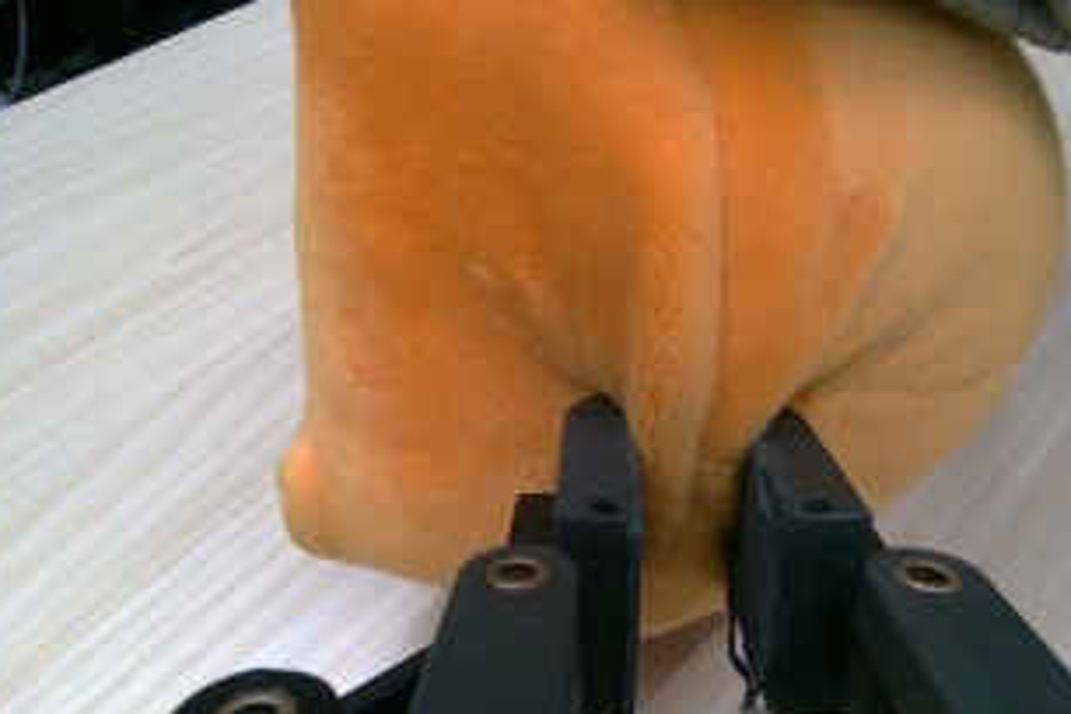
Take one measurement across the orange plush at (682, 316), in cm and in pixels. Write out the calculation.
Actual size ≈ 11.1 cm
Opposite edges: (302, 316), (1041, 316)
Size in the image = 1041 - 302 = 739 px
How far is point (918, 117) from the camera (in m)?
0.109
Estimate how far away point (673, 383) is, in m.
0.091
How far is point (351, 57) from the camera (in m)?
0.106
